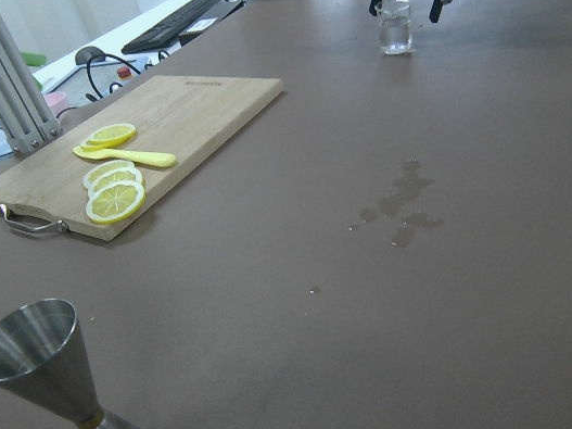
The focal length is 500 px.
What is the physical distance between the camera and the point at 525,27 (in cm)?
68.6

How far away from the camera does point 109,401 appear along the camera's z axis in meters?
0.333

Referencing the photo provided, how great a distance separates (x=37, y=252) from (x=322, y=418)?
0.344 meters

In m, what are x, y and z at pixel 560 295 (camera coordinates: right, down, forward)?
(0.178, 0.053, 0.324)

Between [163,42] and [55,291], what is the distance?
1.037m

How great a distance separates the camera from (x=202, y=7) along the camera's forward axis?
1.509 meters

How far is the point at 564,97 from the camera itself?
0.520 metres

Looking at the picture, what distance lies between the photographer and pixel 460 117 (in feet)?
1.745

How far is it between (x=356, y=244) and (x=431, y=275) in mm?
67

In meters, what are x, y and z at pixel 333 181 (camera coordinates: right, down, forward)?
(0.046, -0.031, 0.486)

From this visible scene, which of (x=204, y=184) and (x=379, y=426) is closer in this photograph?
(x=379, y=426)

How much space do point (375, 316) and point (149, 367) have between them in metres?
0.160

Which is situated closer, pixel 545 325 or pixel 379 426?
pixel 379 426

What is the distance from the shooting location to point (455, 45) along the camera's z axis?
2.269ft

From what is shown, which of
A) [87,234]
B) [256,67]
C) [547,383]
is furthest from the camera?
[256,67]

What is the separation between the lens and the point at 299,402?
30.3cm

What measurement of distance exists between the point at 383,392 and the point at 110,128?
0.494 metres

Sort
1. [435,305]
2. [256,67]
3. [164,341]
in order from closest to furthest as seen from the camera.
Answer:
[435,305] < [164,341] < [256,67]

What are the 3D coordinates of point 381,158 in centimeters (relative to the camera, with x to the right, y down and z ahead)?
(9.5, -5.6, 50.3)

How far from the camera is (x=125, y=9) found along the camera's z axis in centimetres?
249.8

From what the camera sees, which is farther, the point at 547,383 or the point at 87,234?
the point at 87,234

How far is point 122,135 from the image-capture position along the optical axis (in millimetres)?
613

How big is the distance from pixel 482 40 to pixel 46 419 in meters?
0.662
